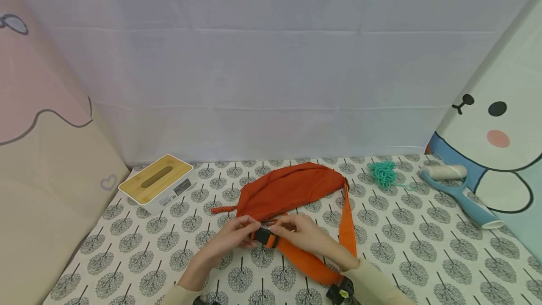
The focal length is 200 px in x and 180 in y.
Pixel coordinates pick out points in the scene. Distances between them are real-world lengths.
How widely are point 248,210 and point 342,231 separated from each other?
228mm

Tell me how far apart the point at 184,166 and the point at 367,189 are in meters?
0.52

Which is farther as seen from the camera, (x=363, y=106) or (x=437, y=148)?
(x=437, y=148)

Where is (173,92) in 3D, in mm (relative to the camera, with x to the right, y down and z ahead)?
(-233, -158, 477)

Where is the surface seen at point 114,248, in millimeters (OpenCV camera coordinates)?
(-360, 243, 461)

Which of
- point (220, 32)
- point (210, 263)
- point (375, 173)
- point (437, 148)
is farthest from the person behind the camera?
point (437, 148)

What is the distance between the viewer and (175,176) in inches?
21.49

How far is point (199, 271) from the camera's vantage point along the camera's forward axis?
13.19 inches

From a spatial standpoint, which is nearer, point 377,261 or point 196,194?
point 377,261

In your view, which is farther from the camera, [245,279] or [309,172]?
[309,172]

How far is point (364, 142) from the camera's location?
62.0cm

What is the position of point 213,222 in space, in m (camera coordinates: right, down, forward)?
(-0.146, 0.194, 0.505)

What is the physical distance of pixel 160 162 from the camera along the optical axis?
588 mm

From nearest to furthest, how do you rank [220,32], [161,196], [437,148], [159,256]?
1. [220,32]
2. [159,256]
3. [161,196]
4. [437,148]

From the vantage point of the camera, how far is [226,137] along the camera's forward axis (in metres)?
0.59

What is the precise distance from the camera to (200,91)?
1.574 ft

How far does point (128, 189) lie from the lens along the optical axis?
51.4 centimetres

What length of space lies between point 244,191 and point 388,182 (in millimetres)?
393

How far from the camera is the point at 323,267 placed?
40.0 cm

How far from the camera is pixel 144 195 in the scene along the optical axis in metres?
0.50

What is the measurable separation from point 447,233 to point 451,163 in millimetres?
266

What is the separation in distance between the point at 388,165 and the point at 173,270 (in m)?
0.60

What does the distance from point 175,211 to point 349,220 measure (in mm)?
442
